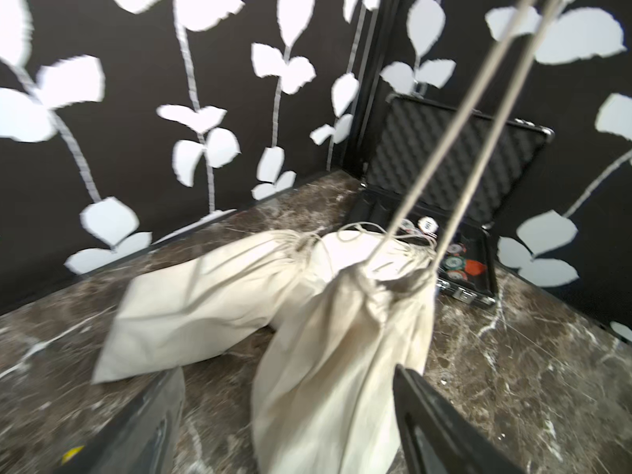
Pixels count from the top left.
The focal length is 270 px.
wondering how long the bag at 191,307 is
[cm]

27

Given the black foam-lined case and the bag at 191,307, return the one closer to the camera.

bag

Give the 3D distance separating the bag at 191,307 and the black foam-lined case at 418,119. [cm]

57

